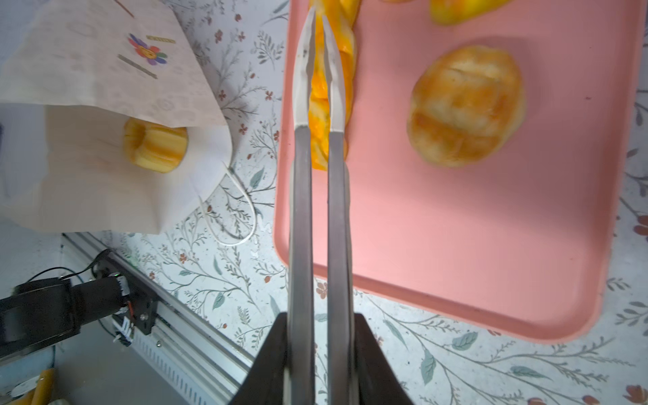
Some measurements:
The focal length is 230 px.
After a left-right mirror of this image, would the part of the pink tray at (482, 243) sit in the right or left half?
Left
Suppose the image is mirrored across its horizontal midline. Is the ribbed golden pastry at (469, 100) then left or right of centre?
Right
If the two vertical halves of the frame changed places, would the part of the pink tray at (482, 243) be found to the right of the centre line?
No
